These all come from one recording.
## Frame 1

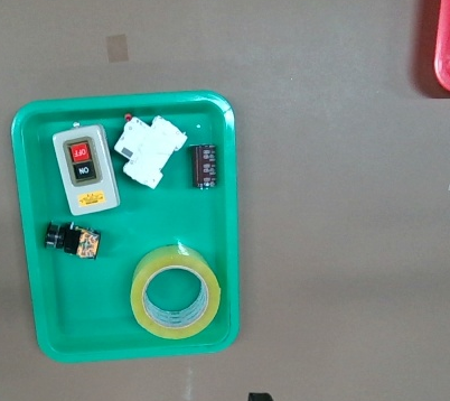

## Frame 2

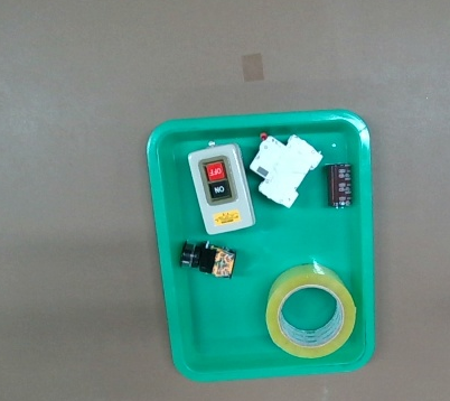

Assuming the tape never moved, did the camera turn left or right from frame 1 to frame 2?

left

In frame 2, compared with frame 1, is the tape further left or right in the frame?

right

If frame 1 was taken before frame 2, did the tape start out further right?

no

